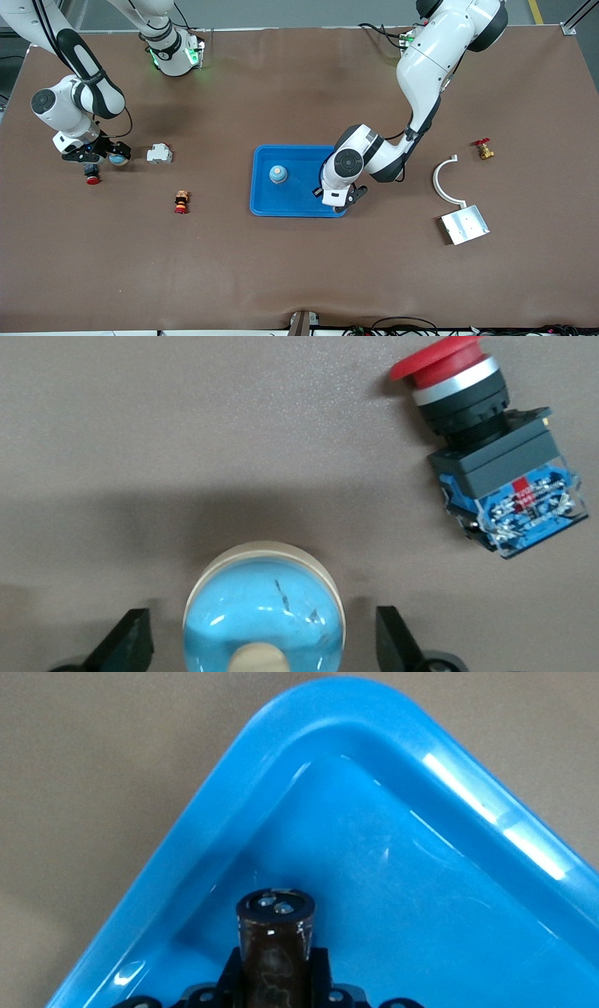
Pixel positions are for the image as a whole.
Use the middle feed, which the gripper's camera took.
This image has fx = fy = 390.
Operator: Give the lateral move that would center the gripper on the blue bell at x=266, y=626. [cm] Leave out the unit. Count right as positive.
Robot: 0.3
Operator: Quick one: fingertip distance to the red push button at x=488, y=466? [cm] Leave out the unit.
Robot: 10.5
